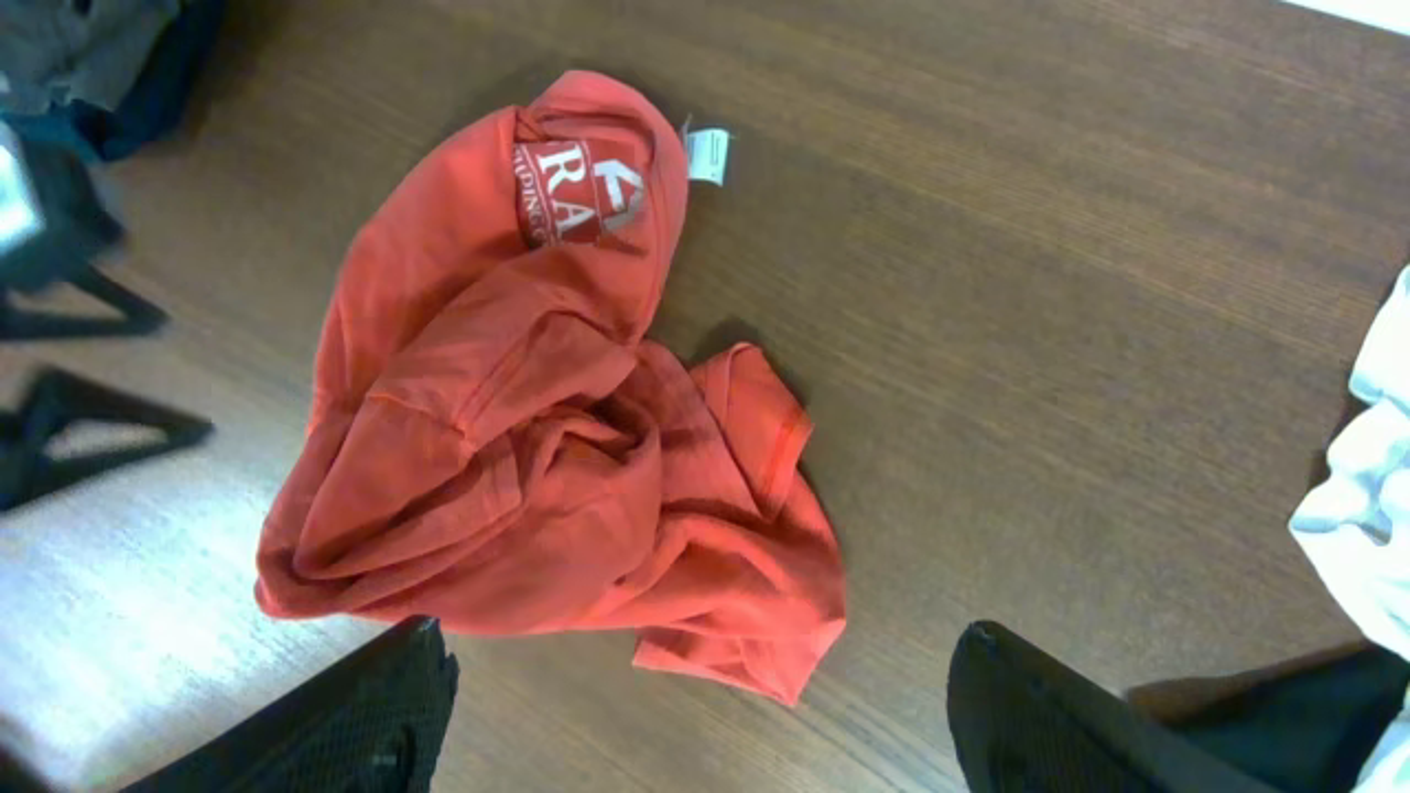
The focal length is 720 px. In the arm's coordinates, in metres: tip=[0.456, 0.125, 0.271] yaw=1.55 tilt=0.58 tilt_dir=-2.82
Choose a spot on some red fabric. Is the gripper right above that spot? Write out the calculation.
Red fabric: at (545, 485)
Going straight down, the gripper lands at: (820, 527)
Error right in the image ≈ -0.117 m
Error up in the image ≈ 0.021 m
Image right, in the arm's axes = (cos(yaw), sin(yaw)) = (cos(1.55), sin(1.55)) = (0.021, 1.000)
Image up, in the arm's axes = (-sin(yaw), cos(yaw)) = (-1.000, 0.021)
Move = error right × image right + error up × image up = -0.117 × (0.021, 1.000) + 0.021 × (-1.000, 0.021) = (-0.023, -0.117) m
Goal = tip + move = (0.456, 0.125) + (-0.023, -0.117) = (0.433, 0.008) m
Length of the move = √((-0.023)² + (-0.117)²) = 0.119 m
Lined up (within 0.02 m)? 0.119 ≥ 0.02, so no
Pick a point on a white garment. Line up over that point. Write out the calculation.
White garment: at (1349, 525)
Going straight down, the gripper lands at: (820, 527)
Error right in the image ≈ 0.224 m
Error up in the image ≈ 0.006 m
Image right, in the arm's axes = (cos(yaw), sin(yaw)) = (cos(1.55), sin(1.55)) = (0.021, 1.000)
Image up, in the arm's axes = (-sin(yaw), cos(yaw)) = (-1.000, 0.021)
Move = error right × image right + error up × image up = 0.224 × (0.021, 1.000) + 0.006 × (-1.000, 0.021) = (-0.001, 0.224) m
Goal = tip + move = (0.456, 0.125) + (-0.001, 0.224) = (0.455, 0.349) m
Length of the move = √((-0.001)² + 0.224²) = 0.224 m
Lined up to begin with (within 0.02 m)? 0.224 ≥ 0.02, so no
